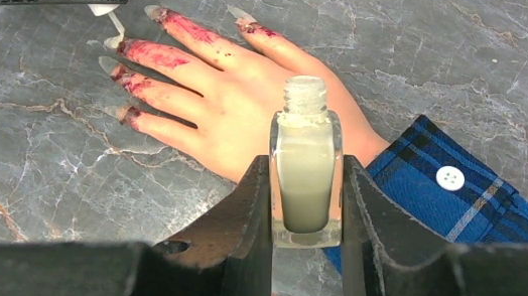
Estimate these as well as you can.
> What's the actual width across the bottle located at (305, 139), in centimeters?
About 1.9 cm.
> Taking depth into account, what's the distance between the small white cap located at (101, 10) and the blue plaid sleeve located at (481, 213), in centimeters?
About 22.9 cm.
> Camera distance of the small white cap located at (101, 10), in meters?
About 0.250 m.
